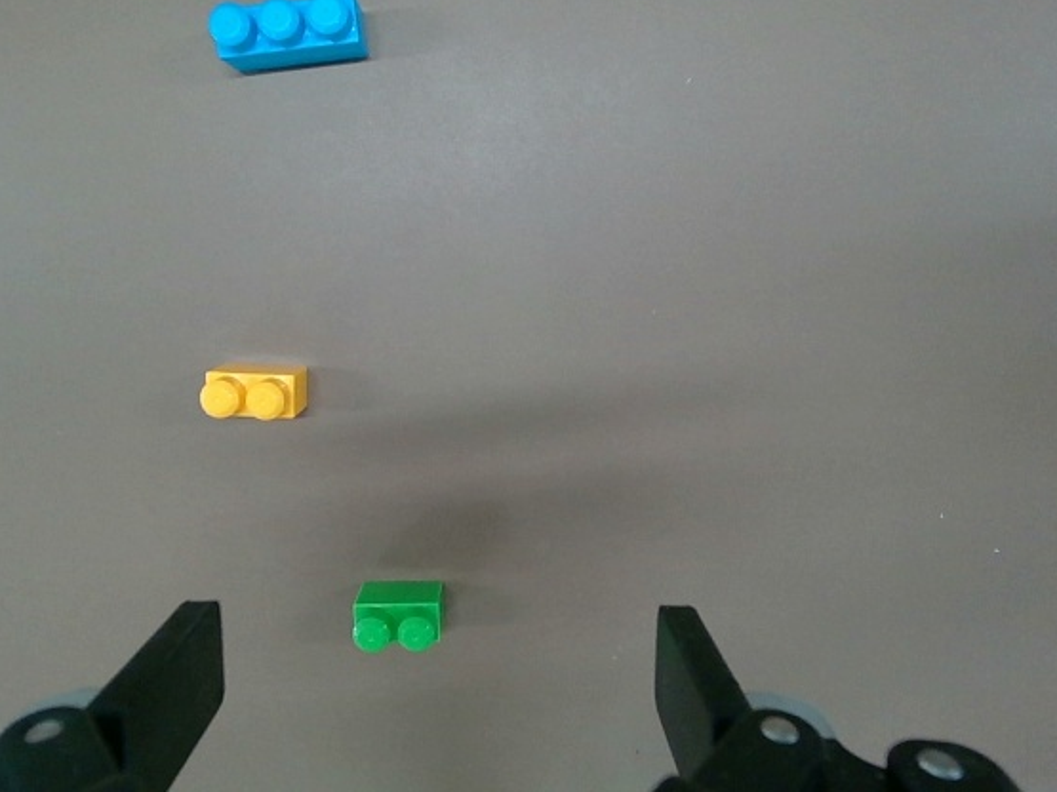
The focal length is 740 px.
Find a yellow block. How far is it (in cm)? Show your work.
Pixel: (258, 393)
Edge pixels: (200, 393), (305, 393)
Size in pixels = 305 - 200 = 105 px
Physical size ≈ 7.0 cm
Distance from the camera = focal length × physical size / size in pixels = 740 × 7.0 / 105 = 49.3 cm
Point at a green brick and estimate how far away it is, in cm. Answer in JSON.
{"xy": [398, 610], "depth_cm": 53.5}
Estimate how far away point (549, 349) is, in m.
0.55
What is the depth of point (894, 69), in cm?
51.8
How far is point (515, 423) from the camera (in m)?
0.56
